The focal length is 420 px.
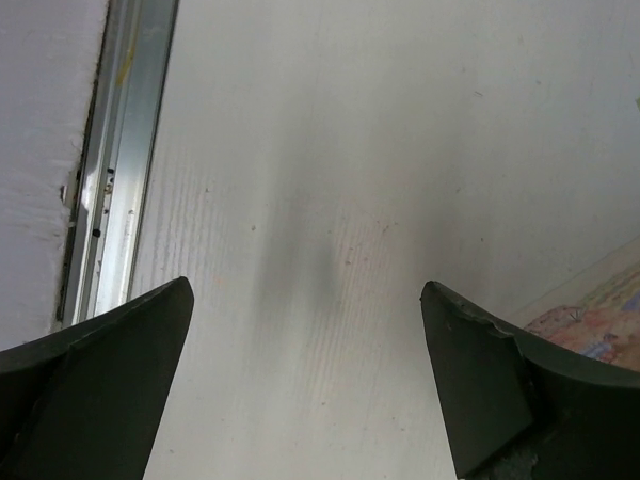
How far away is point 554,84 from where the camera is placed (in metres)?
0.287

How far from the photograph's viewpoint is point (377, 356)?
0.917ft

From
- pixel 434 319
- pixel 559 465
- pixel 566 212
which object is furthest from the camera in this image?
pixel 566 212

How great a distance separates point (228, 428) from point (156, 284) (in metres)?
0.105

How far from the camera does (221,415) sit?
271 millimetres

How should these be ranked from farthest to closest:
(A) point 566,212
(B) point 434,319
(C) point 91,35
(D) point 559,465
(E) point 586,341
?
(A) point 566,212, (C) point 91,35, (E) point 586,341, (B) point 434,319, (D) point 559,465

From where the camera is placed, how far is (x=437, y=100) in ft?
0.918

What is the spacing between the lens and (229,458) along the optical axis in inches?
10.70

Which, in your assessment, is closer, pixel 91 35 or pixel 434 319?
pixel 434 319

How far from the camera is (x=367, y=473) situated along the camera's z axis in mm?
281

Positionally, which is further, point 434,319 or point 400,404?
point 400,404

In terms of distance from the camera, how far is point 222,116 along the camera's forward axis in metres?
0.267

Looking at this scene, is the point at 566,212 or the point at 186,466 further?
the point at 566,212

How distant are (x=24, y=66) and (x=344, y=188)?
209 mm

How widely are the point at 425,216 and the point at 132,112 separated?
201 mm

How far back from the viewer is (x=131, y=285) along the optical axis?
0.265 meters

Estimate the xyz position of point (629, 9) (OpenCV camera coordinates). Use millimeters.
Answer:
(218, -162, 291)

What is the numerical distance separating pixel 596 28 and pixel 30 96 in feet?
1.237

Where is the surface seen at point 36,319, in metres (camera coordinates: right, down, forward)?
(-0.175, 0.049, 0.256)

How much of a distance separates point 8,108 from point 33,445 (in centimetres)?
25.8

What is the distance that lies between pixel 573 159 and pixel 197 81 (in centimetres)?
26.0

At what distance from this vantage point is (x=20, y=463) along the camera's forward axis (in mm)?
69

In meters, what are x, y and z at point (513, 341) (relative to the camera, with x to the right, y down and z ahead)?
(0.042, 0.022, 0.089)
